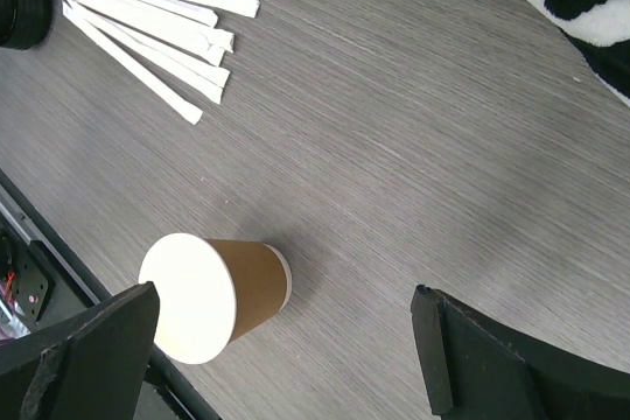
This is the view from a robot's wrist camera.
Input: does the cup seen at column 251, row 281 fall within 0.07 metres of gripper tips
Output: no
